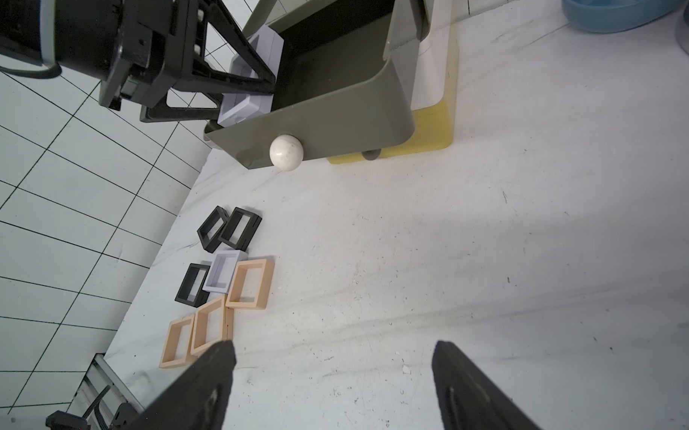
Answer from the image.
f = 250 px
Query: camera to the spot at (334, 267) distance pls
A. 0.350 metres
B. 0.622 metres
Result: A
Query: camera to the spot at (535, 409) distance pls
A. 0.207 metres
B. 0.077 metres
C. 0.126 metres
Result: A
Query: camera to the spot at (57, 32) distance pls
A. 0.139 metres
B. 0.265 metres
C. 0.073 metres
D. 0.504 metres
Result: A
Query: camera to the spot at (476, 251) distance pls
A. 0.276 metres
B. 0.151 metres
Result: A
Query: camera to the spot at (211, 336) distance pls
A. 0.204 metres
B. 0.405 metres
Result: B
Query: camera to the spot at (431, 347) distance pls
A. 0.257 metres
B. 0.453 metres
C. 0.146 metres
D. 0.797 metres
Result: A
